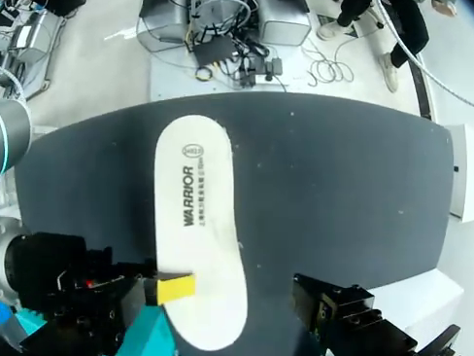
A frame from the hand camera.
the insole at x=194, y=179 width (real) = 6.9 centimetres.
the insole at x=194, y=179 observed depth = 17.0 centimetres.
